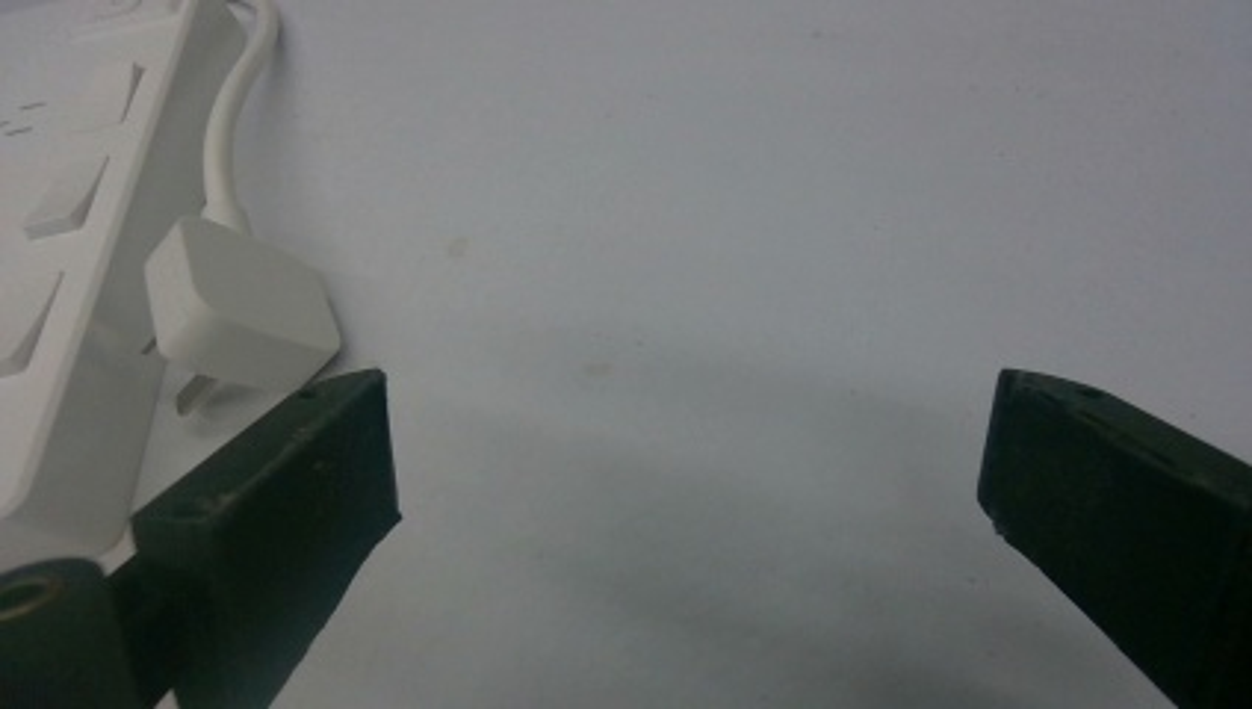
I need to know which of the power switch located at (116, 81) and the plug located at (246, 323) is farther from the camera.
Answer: The power switch.
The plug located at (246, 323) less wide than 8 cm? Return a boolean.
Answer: True
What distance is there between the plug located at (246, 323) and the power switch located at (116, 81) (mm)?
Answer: 130 mm.
